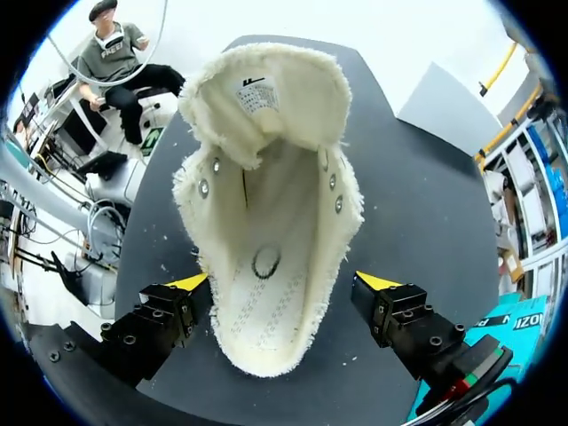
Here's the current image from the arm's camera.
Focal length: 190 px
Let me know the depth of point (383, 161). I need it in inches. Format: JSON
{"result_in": 9.0}

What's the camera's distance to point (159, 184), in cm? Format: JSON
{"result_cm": 18.4}

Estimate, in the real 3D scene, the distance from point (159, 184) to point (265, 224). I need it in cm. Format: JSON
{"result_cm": 13.8}

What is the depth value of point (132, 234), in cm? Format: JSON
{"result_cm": 15.9}

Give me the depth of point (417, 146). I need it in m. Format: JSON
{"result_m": 0.252}

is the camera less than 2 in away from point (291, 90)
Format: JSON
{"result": false}

